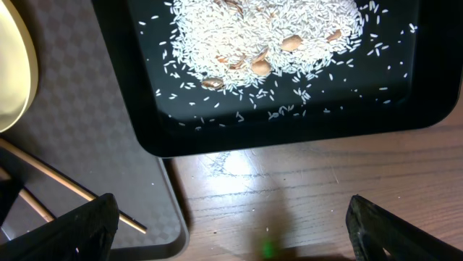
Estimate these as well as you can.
The planar move that aligns the end effector with the black tray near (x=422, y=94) is 17 cm to the right and 1 cm up.
The sideways and vertical offset from the gripper's axis to the white bowl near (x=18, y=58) is 22 cm to the left and 4 cm up.
The camera depth at the white bowl is 24 cm.
Ignoring sideways offset, the black tray is ahead of the fingertips along the gripper's axis by 13 cm.
